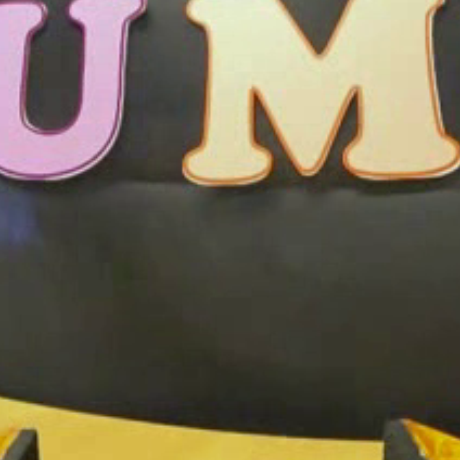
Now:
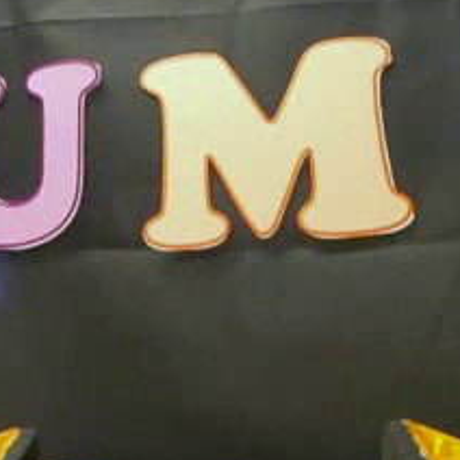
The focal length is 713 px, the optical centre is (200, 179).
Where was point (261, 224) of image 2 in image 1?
[305, 161]
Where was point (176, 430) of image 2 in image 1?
[206, 371]
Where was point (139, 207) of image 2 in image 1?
[180, 139]
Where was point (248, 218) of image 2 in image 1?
[292, 154]
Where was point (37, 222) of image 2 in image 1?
[74, 151]
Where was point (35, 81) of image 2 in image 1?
[78, 8]
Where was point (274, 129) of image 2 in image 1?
[322, 65]
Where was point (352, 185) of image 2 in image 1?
[400, 126]
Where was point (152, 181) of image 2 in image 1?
[195, 112]
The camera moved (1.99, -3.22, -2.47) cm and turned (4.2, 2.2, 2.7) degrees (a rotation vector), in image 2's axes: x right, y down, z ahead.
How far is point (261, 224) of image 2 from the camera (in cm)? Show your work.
Same point in image 1: (305, 161)
Lens distortion: too large to triangulate
Depth by eye ≈ 92.7 cm
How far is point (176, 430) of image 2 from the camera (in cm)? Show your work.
Same point in image 1: (206, 371)
Lens distortion: too large to triangulate
Depth by eye ≈ 88.7 cm
